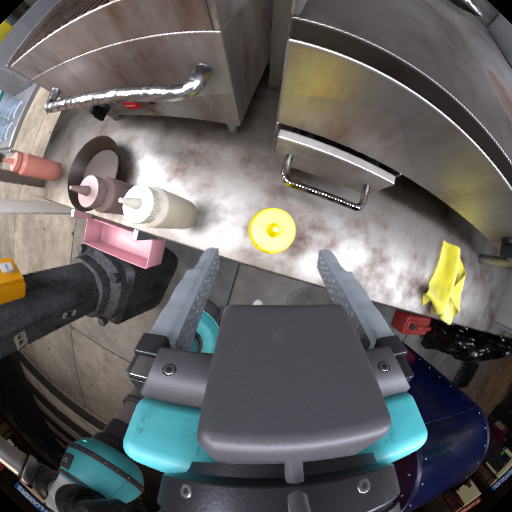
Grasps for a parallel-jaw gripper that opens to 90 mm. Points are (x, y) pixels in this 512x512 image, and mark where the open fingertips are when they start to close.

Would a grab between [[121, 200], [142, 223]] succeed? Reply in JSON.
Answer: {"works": true}

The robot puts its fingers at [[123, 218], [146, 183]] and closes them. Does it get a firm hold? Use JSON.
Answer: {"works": true}

